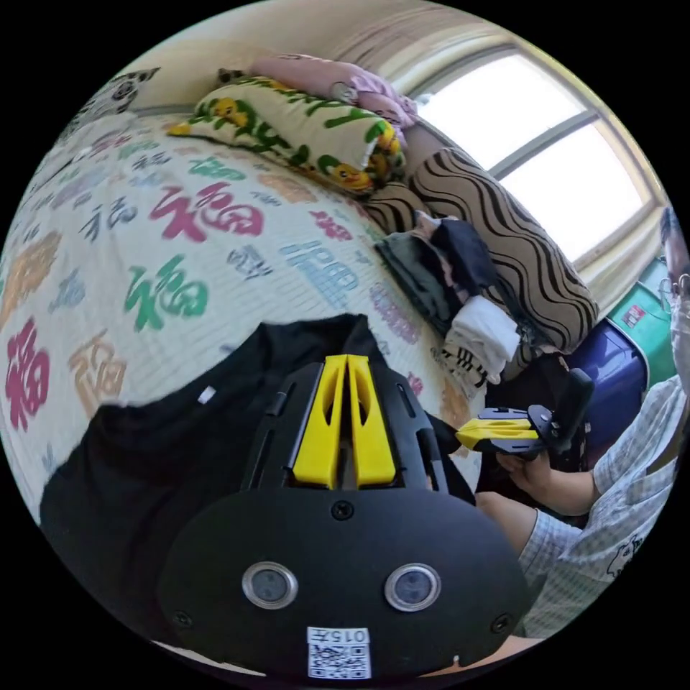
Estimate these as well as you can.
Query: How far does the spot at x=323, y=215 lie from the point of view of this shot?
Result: 56.7 cm
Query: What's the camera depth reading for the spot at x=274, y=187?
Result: 48.7 cm
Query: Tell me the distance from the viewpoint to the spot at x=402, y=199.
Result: 78.2 cm
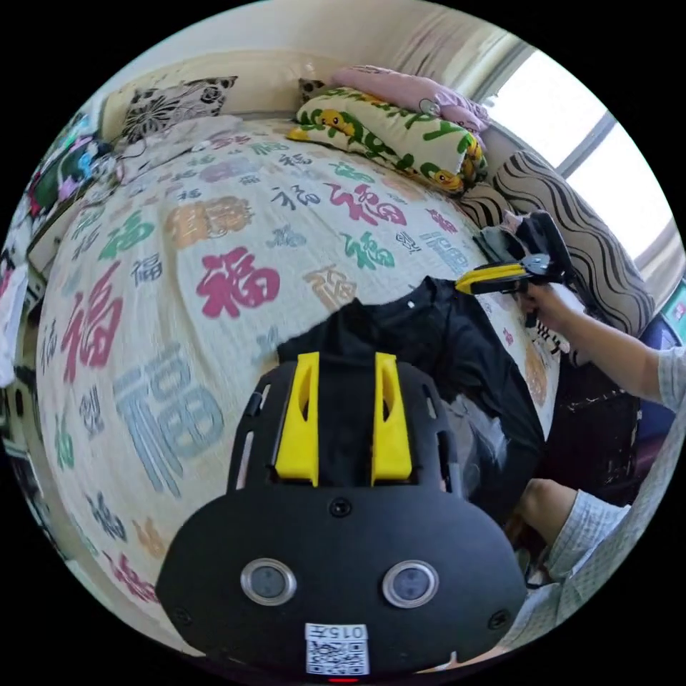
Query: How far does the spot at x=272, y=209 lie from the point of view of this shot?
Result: 40.6 cm
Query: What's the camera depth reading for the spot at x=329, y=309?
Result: 35.1 cm
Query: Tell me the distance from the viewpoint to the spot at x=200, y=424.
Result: 22.7 cm
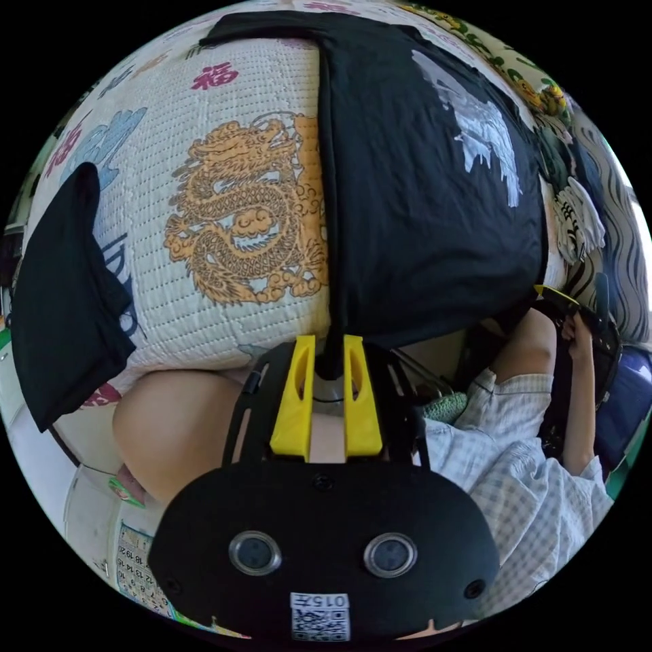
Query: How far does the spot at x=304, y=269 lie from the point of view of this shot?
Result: 16.8 cm
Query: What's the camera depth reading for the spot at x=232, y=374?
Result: 21.5 cm
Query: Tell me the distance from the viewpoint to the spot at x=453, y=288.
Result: 23.4 cm
